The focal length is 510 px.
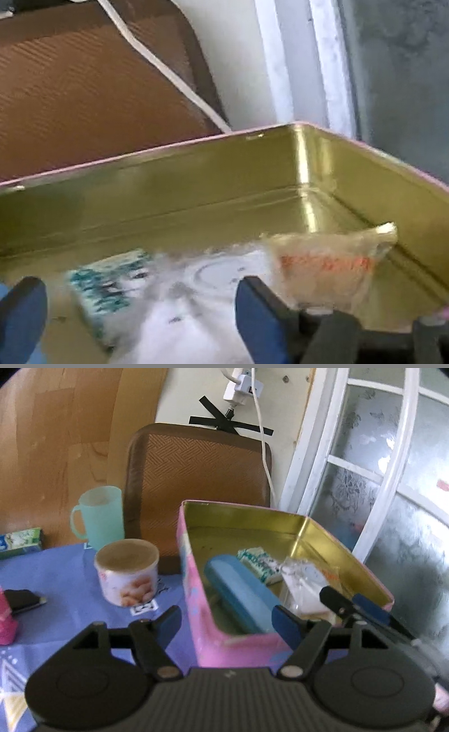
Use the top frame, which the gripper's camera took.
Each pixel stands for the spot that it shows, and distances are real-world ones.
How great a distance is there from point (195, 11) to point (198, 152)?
0.20 m

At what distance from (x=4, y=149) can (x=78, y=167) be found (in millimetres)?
94

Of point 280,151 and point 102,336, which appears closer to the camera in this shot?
point 102,336

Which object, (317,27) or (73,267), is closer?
(73,267)

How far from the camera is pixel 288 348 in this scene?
94 mm

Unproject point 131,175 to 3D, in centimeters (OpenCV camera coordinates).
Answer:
(-7.6, -0.5, 42.4)

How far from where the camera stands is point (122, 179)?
0.42m

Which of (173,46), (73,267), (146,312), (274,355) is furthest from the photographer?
(173,46)

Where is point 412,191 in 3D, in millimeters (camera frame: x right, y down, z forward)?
(105, 6, 277)

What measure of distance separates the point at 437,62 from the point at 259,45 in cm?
22.5

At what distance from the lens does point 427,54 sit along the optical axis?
1.427ft

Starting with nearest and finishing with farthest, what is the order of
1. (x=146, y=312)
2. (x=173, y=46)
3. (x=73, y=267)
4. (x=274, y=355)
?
1. (x=274, y=355)
2. (x=146, y=312)
3. (x=73, y=267)
4. (x=173, y=46)

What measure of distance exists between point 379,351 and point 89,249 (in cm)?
34.8

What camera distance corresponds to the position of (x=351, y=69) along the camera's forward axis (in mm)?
548

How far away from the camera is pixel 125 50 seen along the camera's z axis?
1.595 feet

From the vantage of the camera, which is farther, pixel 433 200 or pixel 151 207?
pixel 151 207

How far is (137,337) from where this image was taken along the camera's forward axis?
232mm

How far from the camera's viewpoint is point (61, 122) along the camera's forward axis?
47.0 cm

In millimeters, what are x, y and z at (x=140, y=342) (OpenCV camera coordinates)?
(-37, 73, 228)

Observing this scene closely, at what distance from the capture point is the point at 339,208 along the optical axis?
1.306 feet

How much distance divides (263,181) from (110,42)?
19.7 centimetres

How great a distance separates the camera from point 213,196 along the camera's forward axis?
442mm

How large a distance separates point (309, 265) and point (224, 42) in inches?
14.36
